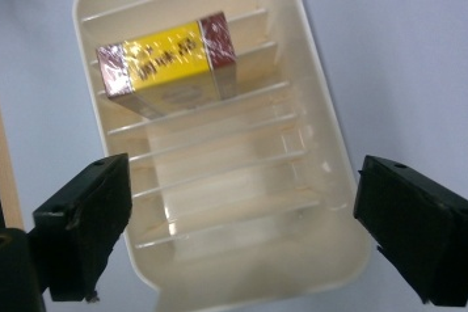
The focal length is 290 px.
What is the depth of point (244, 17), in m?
0.18
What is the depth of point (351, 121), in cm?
23.8
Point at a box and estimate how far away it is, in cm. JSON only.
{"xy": [167, 68], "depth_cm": 11.9}
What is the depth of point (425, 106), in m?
0.23
